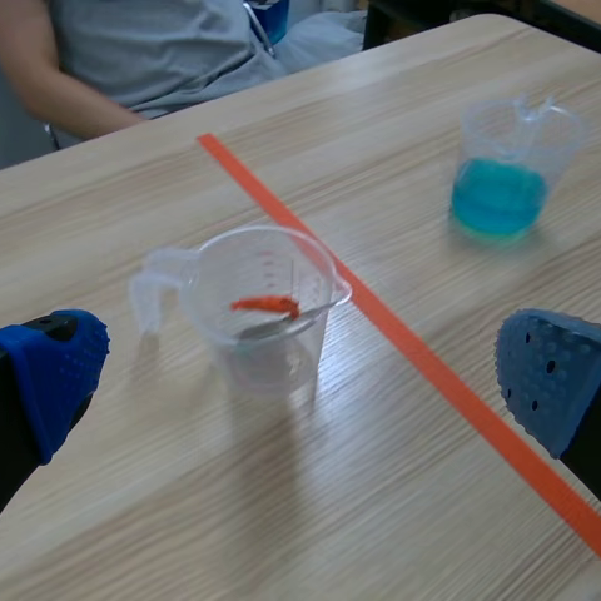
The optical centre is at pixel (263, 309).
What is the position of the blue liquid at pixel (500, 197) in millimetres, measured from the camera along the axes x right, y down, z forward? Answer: 192, -92, 398
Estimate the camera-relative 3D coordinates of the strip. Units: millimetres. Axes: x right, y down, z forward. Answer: 180, 114, 292
